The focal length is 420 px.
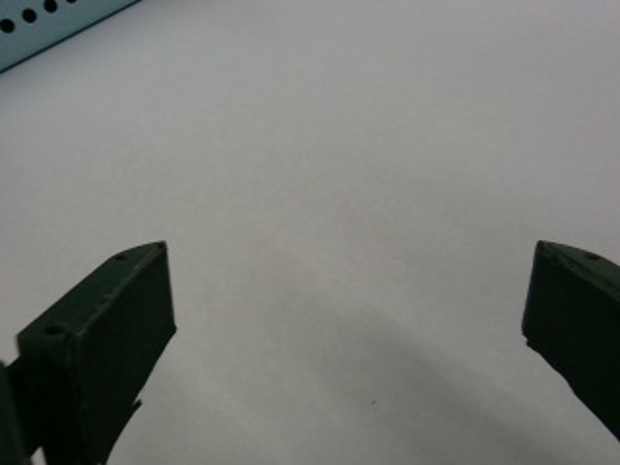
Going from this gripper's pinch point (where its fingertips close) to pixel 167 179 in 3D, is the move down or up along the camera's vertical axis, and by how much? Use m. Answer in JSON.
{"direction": "up", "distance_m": 0.031}

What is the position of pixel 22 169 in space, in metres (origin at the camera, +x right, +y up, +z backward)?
(-0.145, 0.032, -0.211)

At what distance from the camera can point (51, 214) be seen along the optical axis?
0.191m

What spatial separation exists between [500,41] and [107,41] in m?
0.250

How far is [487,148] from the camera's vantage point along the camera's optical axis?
7.46 inches

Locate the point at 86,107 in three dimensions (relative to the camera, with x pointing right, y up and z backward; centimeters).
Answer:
(-12.7, 7.1, -23.9)

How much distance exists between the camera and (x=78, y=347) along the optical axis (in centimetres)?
6.1

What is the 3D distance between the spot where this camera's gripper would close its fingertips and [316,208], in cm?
6.8

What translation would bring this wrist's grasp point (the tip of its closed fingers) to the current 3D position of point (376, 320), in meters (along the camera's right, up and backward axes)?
(0.014, -0.024, -0.033)

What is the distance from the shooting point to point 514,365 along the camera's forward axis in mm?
132

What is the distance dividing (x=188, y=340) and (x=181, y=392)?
0.059 ft

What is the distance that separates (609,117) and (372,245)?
0.132 metres

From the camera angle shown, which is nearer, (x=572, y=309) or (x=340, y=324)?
(x=572, y=309)

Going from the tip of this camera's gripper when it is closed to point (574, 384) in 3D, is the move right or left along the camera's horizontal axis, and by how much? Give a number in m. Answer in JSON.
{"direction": "right", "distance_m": 0.042}

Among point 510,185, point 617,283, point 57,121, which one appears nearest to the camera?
point 617,283

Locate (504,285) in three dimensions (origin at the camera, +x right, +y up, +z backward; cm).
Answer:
(6.9, -1.9, -14.8)

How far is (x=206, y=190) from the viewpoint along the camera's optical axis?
190 millimetres

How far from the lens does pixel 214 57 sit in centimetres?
25.8

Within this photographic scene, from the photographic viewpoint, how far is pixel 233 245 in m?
0.171

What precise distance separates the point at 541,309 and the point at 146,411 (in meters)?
0.119

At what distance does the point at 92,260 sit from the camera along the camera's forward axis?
0.173m

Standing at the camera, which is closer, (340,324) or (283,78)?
(340,324)

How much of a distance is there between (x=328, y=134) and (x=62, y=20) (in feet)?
0.688

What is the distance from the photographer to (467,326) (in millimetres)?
141

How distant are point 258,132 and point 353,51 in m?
0.085

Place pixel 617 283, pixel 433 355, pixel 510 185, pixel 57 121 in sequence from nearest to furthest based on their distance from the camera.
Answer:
1. pixel 617 283
2. pixel 433 355
3. pixel 510 185
4. pixel 57 121
